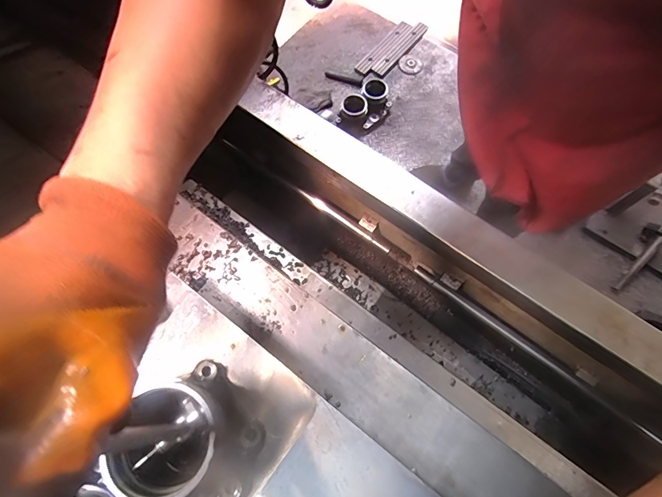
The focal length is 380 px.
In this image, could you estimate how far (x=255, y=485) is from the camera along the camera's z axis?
343mm

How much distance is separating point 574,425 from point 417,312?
366 millimetres

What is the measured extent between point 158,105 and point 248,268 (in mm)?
285

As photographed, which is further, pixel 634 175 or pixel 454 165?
pixel 454 165

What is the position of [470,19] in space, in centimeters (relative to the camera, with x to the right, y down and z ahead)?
(18.2, -29.7, 49.5)

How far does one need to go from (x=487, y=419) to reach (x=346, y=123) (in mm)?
1132

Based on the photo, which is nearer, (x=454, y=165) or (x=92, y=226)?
(x=92, y=226)

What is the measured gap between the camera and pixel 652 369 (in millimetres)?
477

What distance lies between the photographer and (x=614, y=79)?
1.247 feet

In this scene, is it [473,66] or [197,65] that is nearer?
[197,65]

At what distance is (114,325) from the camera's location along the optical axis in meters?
0.158

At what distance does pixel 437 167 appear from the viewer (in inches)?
53.38

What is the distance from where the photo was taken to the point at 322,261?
824 millimetres

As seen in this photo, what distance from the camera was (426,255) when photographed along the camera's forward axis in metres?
0.639

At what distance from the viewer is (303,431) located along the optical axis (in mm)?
359

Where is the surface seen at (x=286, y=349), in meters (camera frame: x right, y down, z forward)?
(-0.050, 0.113, 0.427)

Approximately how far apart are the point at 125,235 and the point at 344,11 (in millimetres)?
1687

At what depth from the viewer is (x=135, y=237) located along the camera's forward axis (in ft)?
0.570

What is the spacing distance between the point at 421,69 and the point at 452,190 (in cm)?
54.2

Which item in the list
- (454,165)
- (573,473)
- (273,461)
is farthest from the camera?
(454,165)

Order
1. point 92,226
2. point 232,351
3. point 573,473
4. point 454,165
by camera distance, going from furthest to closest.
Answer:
point 454,165 → point 573,473 → point 232,351 → point 92,226

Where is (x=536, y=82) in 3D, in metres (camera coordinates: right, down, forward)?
(0.241, -0.194, 0.446)

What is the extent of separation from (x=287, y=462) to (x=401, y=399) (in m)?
0.132
